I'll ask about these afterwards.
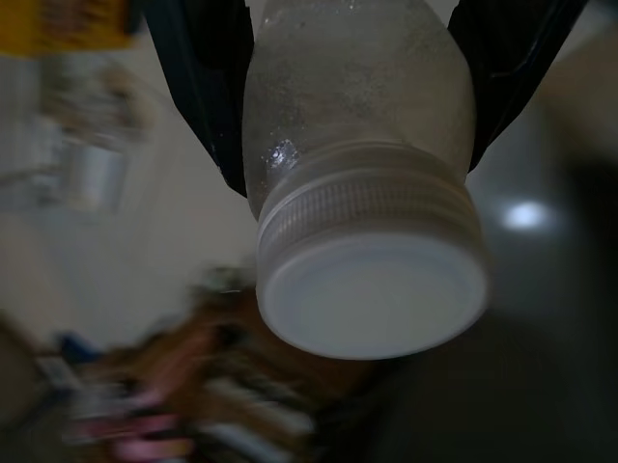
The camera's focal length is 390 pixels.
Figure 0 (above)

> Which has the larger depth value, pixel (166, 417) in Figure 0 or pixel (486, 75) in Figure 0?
pixel (166, 417) in Figure 0
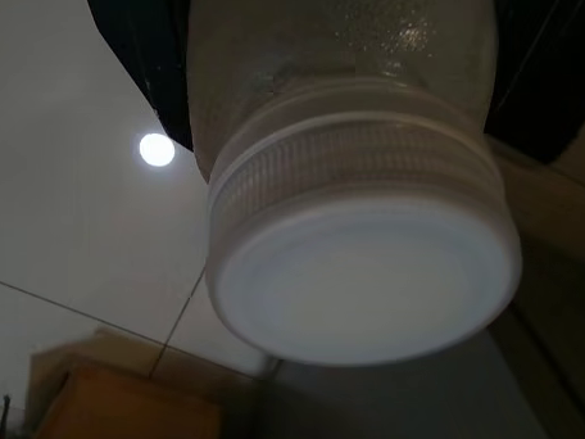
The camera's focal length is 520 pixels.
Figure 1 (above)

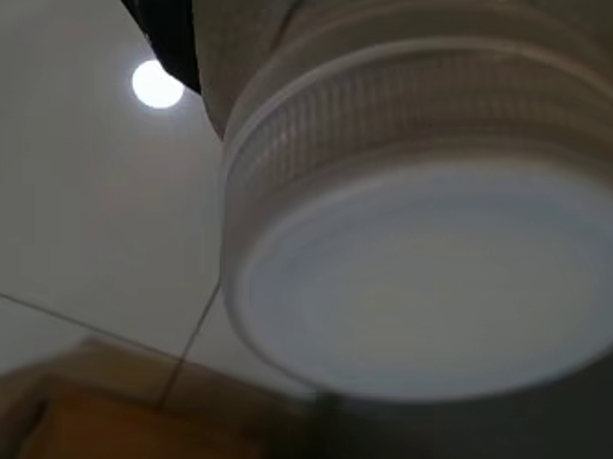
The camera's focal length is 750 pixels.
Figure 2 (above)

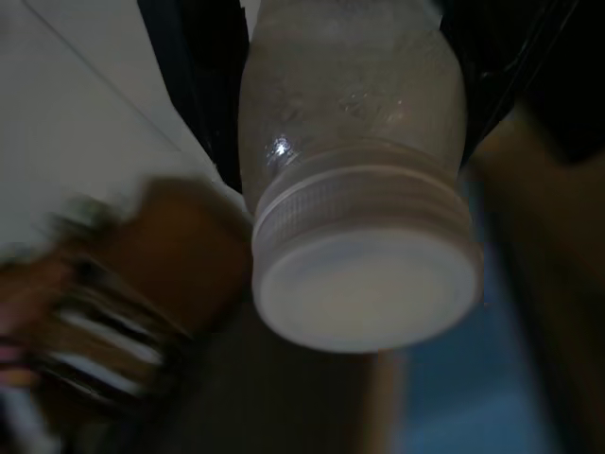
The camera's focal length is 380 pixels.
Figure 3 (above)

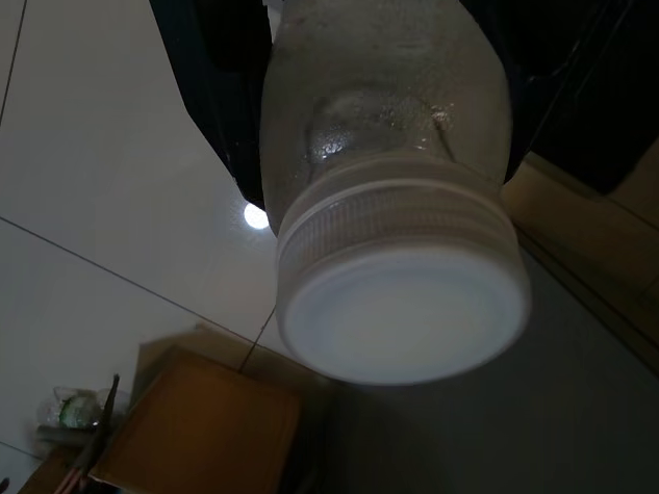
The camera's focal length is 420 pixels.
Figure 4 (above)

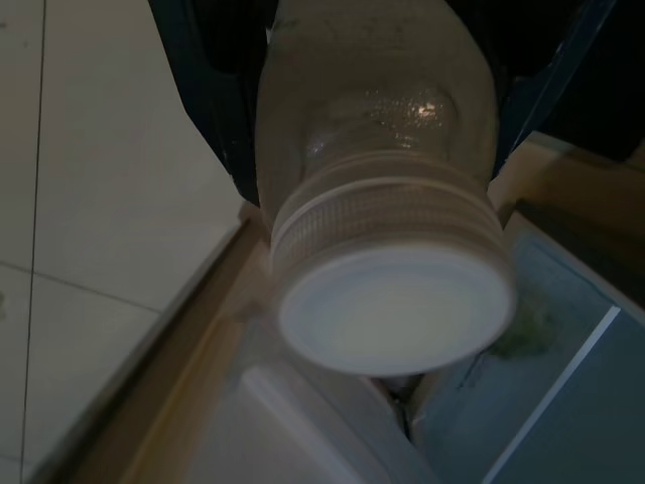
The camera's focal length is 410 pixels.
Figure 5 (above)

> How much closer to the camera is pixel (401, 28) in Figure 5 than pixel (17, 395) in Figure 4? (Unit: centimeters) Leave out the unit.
82.3
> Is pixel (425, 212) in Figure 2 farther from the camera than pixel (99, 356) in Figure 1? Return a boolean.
false
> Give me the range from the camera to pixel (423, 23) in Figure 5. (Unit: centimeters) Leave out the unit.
6.7
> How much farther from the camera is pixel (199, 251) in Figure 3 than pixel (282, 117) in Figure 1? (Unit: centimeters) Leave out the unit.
81.9
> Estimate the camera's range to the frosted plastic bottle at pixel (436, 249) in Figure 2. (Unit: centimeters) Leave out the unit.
6.2
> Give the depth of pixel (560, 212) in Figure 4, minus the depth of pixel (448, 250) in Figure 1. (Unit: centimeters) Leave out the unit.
86.8
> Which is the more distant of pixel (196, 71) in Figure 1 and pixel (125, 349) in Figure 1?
pixel (125, 349) in Figure 1
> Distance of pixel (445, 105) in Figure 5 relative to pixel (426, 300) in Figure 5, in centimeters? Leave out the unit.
3.1
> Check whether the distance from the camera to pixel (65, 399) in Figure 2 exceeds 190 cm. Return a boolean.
false
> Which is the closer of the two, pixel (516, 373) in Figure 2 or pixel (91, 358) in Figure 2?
pixel (516, 373) in Figure 2
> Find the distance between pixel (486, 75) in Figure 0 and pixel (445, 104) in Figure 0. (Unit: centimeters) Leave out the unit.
0.9
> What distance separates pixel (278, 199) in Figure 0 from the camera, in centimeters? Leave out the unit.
6.8
